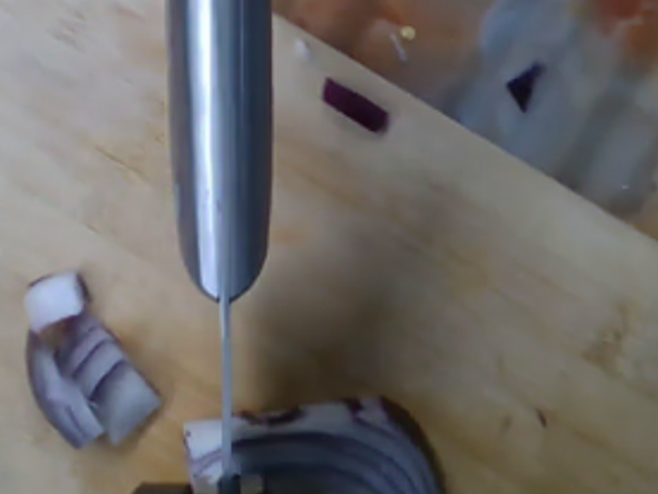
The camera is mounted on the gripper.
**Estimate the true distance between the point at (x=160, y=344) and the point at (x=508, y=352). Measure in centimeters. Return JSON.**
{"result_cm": 9.7}

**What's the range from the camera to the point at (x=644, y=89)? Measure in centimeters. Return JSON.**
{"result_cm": 33.0}

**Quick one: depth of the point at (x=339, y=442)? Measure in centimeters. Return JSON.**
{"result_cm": 29.2}

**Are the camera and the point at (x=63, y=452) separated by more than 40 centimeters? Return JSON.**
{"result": false}

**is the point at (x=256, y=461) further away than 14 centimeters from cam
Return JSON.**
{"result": true}

